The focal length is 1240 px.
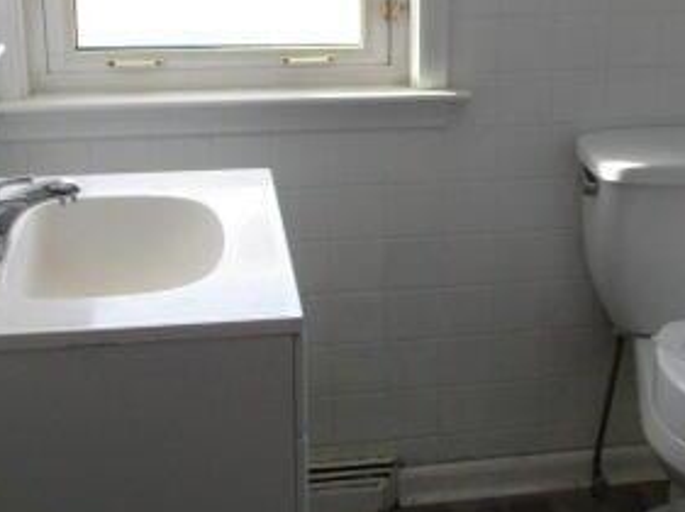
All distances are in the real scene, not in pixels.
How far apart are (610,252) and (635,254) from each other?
0.05 metres

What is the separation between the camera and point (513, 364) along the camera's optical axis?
2.53m

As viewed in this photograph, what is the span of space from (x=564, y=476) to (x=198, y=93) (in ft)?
3.61

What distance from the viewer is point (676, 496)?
7.61ft

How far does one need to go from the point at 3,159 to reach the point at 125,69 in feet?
0.88

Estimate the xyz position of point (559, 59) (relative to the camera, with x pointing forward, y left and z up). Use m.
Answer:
(2.32, -0.41, 0.37)

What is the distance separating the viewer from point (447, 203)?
7.85ft

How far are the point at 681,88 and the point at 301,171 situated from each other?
758 millimetres

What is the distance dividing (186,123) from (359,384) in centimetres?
63

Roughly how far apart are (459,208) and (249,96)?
460 mm

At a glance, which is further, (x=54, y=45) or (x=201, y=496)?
(x=54, y=45)

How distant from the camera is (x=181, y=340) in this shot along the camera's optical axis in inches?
59.5

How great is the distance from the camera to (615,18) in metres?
2.30

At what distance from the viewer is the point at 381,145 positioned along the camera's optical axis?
2339mm

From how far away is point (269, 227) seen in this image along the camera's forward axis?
1.82m

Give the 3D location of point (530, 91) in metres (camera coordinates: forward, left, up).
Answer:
(2.33, -0.36, 0.31)

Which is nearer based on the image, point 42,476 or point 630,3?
point 42,476

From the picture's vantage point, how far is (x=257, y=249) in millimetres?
1744

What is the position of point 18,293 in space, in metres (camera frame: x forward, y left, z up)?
(1.67, 0.41, -0.05)

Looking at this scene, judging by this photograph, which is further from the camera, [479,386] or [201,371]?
[479,386]

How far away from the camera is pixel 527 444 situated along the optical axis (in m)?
2.60
